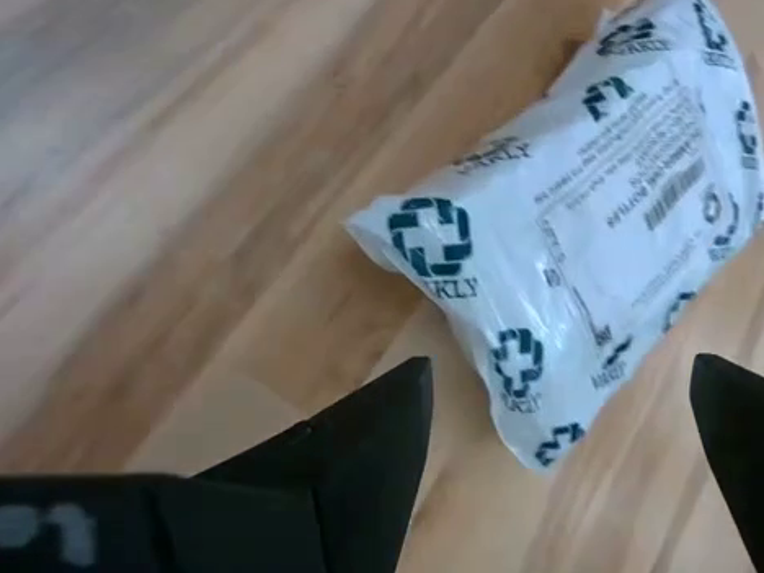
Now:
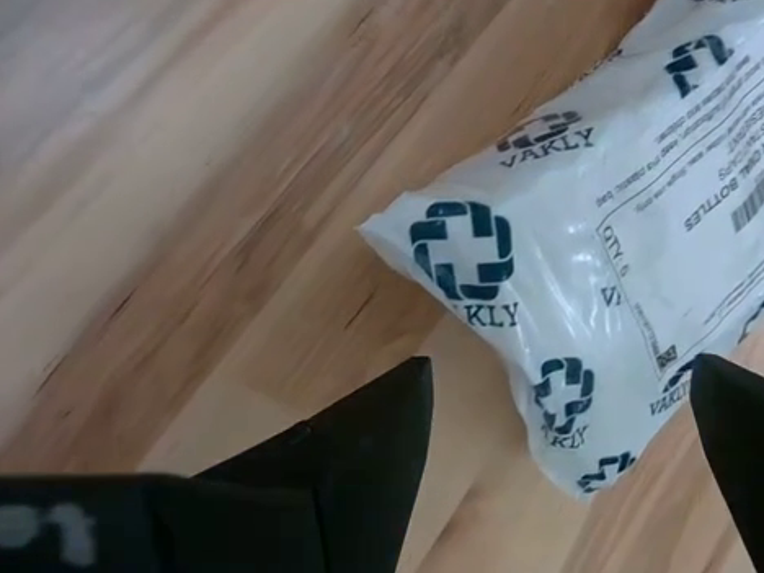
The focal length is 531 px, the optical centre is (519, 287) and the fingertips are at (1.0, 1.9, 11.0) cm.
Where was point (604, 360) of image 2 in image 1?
[550, 333]
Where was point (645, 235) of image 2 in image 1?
[576, 229]
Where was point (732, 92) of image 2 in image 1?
[634, 119]
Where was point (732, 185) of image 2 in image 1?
[642, 192]
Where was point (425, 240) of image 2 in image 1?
[400, 228]
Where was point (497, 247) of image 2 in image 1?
[458, 232]
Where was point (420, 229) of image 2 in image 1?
[396, 219]
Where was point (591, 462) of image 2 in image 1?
[546, 430]
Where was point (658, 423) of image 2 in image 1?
[602, 398]
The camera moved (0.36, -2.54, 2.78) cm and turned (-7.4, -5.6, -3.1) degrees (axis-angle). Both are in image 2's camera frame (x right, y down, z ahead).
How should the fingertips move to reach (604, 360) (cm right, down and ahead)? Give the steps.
Match in image 1: (550, 333)
Lens distortion: small
Without the rotation = (550, 333) rotated by (7.4, 5.6, 3.1) degrees = (602, 267)
Shift in y = 267 - 360 = -93 px
Pixels from centre = 267 - 287 = -20 px
Depth = (focal length · move down - pixels from centre · move ahead) / shift = (531 · (-2.54) - (-20) · 2.78) / (-93) = (-1348.74 - (-55.6)) / (-93) = -1293.14 / (-93) = 13.9 cm
Right of the camera = (x - centre x) · depth / focal length = (604 - 519) · 13.9 / 531 = 2.2 cm
Down from the camera = (y - centre y) · depth / focal length = (360 - 287) · 13.9 / 531 = 1.9 cm
From the fingertips = (right, down, depth) - fingertips = (2.2, 1.9, 13.9) - (1.0, 1.9, 11.0) = (1.2, 0.0, 2.9) cm
Between the fingers? no
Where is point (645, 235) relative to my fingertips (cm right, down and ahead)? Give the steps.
Match in image 1: (576, 229)
Lens distortion: small
Without the rotation = (576, 229) rotated by (7.4, 5.6, 3.1) degrees = (636, 161)
Shift in y = 161 - 235 = -74 px
Pixels from centre = 161 - 287 = -126 px
Depth = (focal length · move down - pixels from centre · move ahead) / shift = (531 · (-2.54) - (-126) · 2.78) / (-74) = (-1348.74 - (-350.28)) / (-74) = -998.46 / (-74) = 13.5 cm
Right of the camera = (x - centre x) · depth / focal length = (645 - 519) · 13.5 / 531 = 3.2 cm
Down from the camera = (y - centre y) · depth / focal length = (235 - 287) · 13.5 / 531 = -1.3 cm
From the fingertips = (right, down, depth) - fingertips = (3.2, -1.3, 13.5) - (1.0, 1.9, 11.0) = (2.2, -3.2, 2.5) cm
Between the fingers? no
